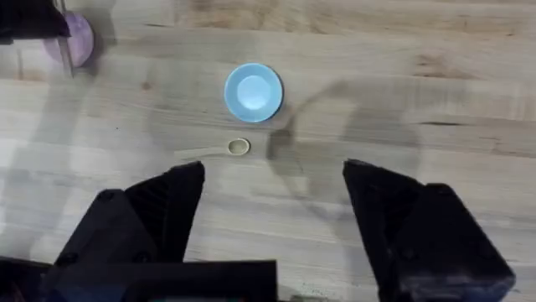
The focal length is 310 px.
Question: What's the actual width across the light blue plate at x=254, y=87? A rough figure will do.
Answer: 8 cm

Question: what is distance of the light blue plate at x=254, y=87 to the camera
A rough figure will do.
Answer: 42 cm

